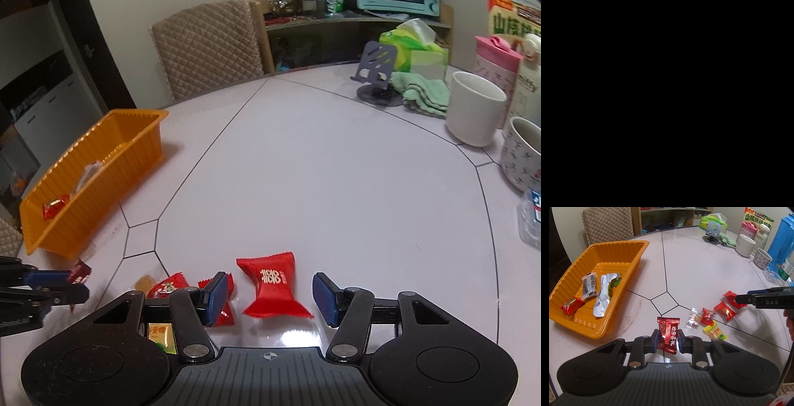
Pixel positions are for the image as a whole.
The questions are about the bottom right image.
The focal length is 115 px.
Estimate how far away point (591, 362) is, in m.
0.05
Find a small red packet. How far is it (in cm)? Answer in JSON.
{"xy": [725, 311], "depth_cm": 22.2}
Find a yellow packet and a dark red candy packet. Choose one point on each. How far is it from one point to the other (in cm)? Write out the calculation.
Yellow packet: at (715, 332), depth ≈ 19.8 cm
Dark red candy packet: at (668, 334), depth ≈ 14.9 cm
Difference in the image plane ≈ 9.0 cm
Depth difference = 19.8 - 14.9 = 4.9 cm
Distance = √(difference in the image plane² + depth difference²) = √(9.0² + 4.9²) = 10.2 cm
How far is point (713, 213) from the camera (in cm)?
96.1
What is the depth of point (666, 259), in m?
0.34
